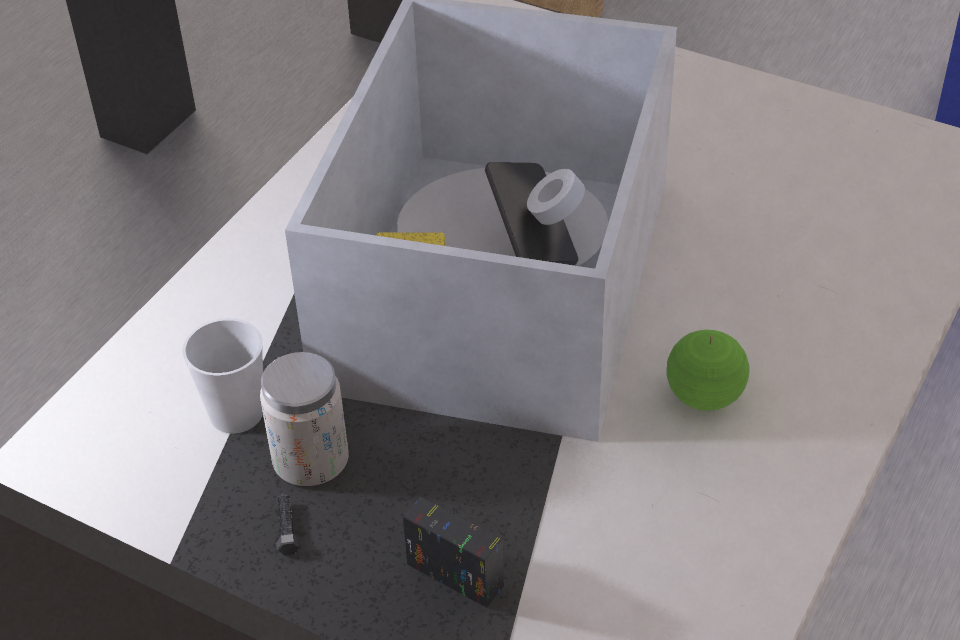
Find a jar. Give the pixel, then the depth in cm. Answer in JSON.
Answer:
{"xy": [304, 419], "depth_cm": 142.1}

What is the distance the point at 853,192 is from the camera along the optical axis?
178.3cm

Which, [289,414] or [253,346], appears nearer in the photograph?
[289,414]

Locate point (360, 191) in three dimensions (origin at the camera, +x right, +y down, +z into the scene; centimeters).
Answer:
(-12.4, -13.4, 160.9)

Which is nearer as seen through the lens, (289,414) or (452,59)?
(289,414)

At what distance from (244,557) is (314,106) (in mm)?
1981

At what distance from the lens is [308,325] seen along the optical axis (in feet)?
4.96

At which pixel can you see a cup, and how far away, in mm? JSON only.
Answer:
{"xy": [231, 389], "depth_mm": 1488}

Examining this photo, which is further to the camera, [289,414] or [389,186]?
[389,186]

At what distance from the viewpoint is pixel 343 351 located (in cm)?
152.5

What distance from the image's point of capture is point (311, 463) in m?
1.46

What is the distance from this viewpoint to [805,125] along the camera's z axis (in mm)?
1874

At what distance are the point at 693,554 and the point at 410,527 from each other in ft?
0.87

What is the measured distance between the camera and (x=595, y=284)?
1377mm

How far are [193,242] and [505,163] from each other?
1.46 meters

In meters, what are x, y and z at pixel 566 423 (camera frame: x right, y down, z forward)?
(0.085, 0.101, 1.517)

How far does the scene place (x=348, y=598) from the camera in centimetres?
140.0

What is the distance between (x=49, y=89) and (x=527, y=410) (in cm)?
217.0

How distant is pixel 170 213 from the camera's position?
305.7 cm
